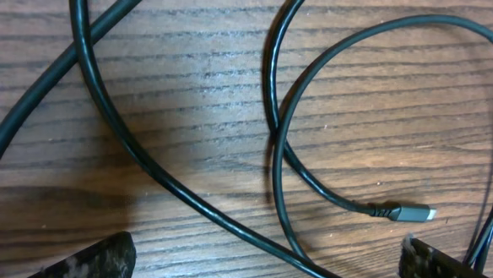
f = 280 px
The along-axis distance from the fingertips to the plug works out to 4.7 cm.
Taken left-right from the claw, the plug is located 7.0 cm right.
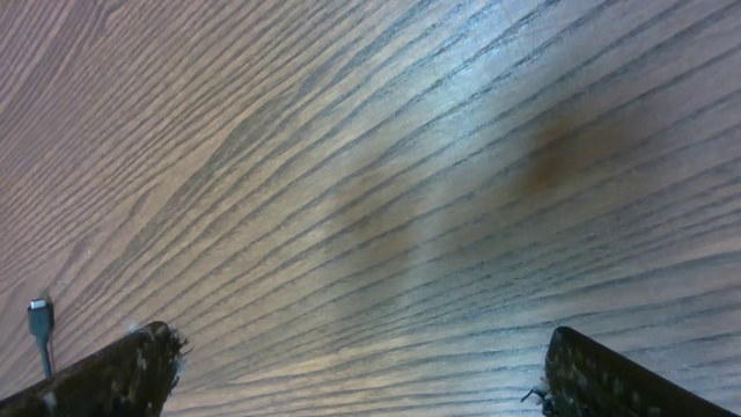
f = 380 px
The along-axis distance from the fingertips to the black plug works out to 14.5 cm.
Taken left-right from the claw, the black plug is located 24.2 cm left.
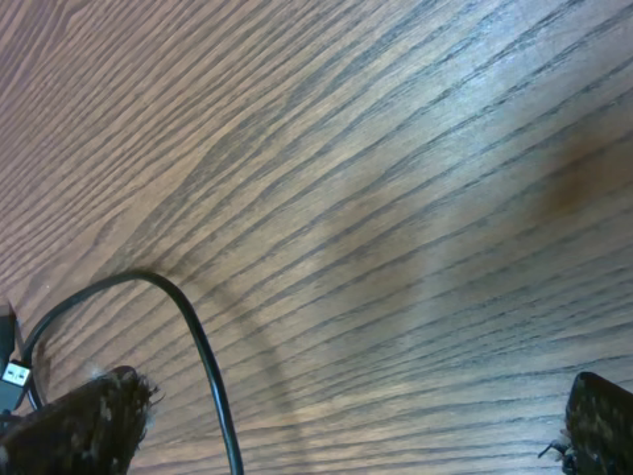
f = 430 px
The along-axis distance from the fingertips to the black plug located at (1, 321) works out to 14.5 cm.
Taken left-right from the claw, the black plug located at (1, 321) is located 22.6 cm left.
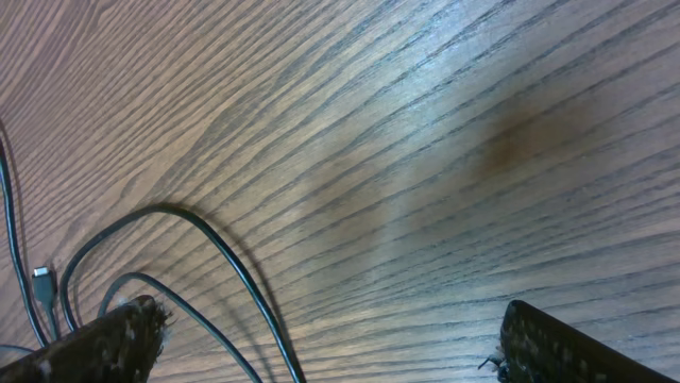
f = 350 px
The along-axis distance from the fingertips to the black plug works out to 14.3 cm.
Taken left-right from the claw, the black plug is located 23.2 cm left.
